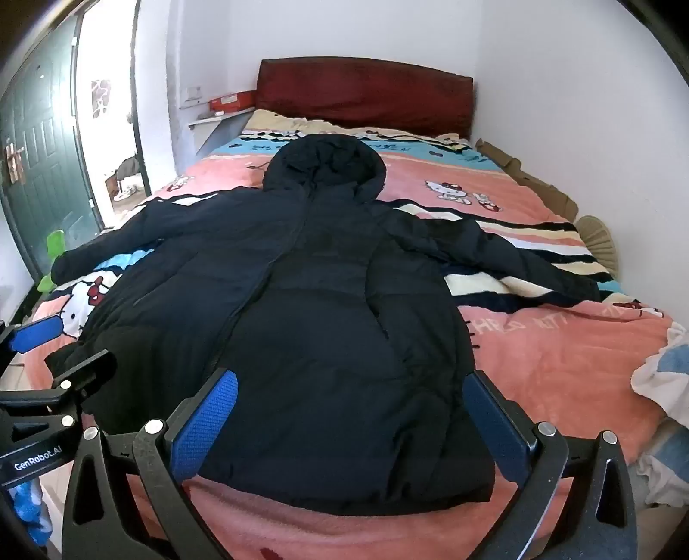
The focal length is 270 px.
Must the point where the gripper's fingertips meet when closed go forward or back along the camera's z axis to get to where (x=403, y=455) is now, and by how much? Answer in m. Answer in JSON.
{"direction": "forward", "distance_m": 0.037}

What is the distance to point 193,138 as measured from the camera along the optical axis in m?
1.220

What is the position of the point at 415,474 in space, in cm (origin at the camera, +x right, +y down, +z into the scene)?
(4.7, 13.1, 15.5)

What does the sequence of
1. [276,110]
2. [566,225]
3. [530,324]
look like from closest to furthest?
[530,324] → [566,225] → [276,110]

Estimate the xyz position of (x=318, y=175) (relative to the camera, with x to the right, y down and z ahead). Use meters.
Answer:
(-0.085, -0.321, 0.676)

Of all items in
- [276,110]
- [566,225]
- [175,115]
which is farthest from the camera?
[276,110]

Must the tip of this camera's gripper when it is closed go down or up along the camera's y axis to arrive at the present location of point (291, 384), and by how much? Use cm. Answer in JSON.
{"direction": "down", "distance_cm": 3.6}

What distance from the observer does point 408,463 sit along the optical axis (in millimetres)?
161

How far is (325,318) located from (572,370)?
0.345m

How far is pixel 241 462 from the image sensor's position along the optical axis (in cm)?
15.3

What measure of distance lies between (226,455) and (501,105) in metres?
1.760

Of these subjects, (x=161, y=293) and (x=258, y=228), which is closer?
(x=161, y=293)

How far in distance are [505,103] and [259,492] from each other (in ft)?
5.695

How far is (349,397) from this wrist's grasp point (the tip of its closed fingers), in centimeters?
8.2

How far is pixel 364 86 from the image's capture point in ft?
4.305

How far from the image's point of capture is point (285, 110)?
1.404 m

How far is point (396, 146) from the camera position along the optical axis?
1.199m

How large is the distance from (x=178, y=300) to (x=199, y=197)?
0.502 meters

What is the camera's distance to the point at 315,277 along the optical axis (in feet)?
1.088

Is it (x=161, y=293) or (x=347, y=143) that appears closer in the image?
(x=161, y=293)

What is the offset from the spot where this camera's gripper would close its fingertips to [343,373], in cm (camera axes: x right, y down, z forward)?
(-0.6, 3.1, 8.8)

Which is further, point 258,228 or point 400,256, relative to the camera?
point 258,228

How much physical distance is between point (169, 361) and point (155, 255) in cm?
26.7

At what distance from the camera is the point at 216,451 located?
155 millimetres

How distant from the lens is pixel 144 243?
0.428m

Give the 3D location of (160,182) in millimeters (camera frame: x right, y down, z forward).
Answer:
(-1139, -666, 1193)

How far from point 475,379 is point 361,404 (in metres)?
0.120
